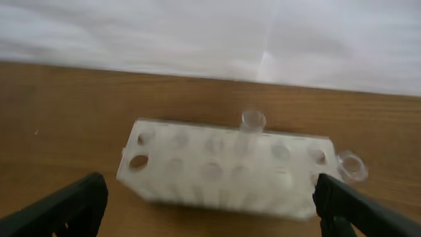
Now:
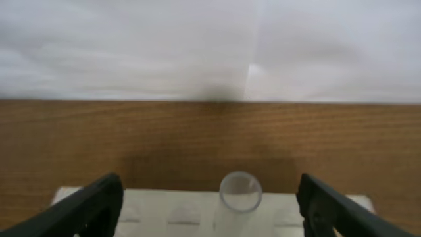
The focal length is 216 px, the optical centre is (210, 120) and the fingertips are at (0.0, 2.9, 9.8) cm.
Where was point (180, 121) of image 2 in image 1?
[205, 93]
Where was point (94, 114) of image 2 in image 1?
[137, 83]
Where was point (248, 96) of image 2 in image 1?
[260, 78]
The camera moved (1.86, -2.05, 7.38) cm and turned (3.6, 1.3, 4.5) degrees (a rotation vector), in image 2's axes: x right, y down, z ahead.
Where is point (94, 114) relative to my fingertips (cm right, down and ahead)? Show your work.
Match in image 1: (137, 83)
Lens distortion: small
With the camera's turn undone = (137, 83) rotated by (-3.6, -1.3, -4.5) degrees = (130, 103)
Shift in x = 130 - 94 = 36 px
Pixels from centre = 130 - 210 = -80 px
Depth = (focal length × move right - pixels from centre × move ahead) / shift = (216 × 1.86 - (-80) × 7.38) / 36 = (401.76 - (-590.4)) / 36 = 992.16 / 36 = 27.6 cm
Right of the camera ≈ -15.0 cm
Down from the camera ≈ -0.9 cm
Offset = (right, down, depth) - fingertips = (-15.0, -0.9, 27.6) - (0.0, 2.9, 9.8) = (-15.0, -3.8, 17.8) cm
Would the fingertips close on that exact spot? no
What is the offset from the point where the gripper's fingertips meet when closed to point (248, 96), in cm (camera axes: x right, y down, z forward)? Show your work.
Match in image 1: (260, 78)
Lens distortion: small
With the camera's turn undone = (260, 78) rotated by (-3.6, -1.3, -4.5) degrees = (252, 89)
Shift in y = 89 - 96 = -7 px, too small to triangulate
Depth by eye ≈ 27.1 cm
Right of the camera = (x - centre x) × depth / focal length = (248 - 210) × 27.1 / 216 = 4.8 cm
Down from the camera = (y - centre y) × depth / focal length = (96 - 120) × 27.1 / 216 = -3.0 cm
Offset = (right, down, depth) - fingertips = (4.8, -3.0, 27.1) - (0.0, 2.9, 9.8) = (4.8, -5.9, 17.3) cm
Would the fingertips close on that exact spot? no
